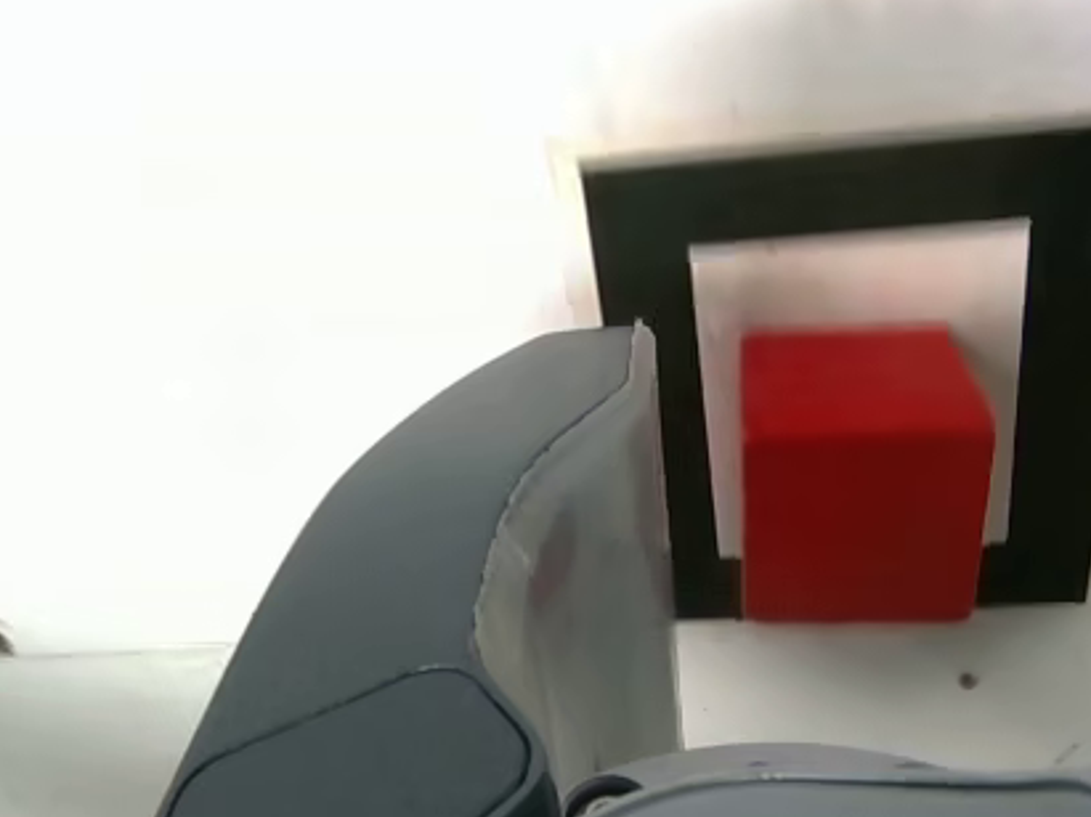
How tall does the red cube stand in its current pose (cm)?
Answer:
3.8 centimetres.
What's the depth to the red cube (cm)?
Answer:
16.8 centimetres.
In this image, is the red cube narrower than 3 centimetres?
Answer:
No.
